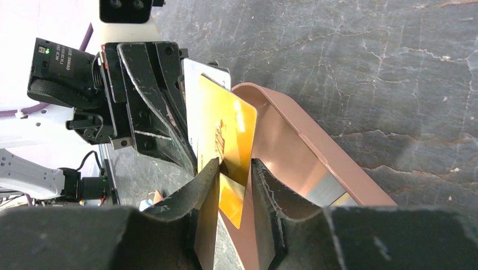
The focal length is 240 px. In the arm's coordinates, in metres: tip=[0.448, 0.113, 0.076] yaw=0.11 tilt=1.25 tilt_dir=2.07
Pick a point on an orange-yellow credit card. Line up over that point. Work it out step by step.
Orange-yellow credit card: at (228, 115)
Where the gripper would land: (296, 166)
Gap right in the picture ≈ 0.016 m (measured parallel to the ground, though from here the point appears left of the landing spot)
Gap up in the picture ≈ 0.023 m
Picture right, in the arm's axes = (cos(yaw), sin(yaw)) = (cos(0.11), sin(0.11)) = (0.994, 0.110)
Picture up, in the arm's axes = (-sin(yaw), cos(yaw)) = (-0.110, 0.994)
Move = gap right × picture right + gap up × picture up = 0.016 × (0.994, 0.110) + 0.023 × (-0.110, 0.994) = (0.013, 0.025) m
New position = tip + move = (0.448, 0.113) + (0.013, 0.025) = (0.461, 0.138) m
Length of the move = √(0.013² + 0.025²) = 0.028 m
Already lined up (within 0.02 m)? 0.028 ≥ 0.02, so no
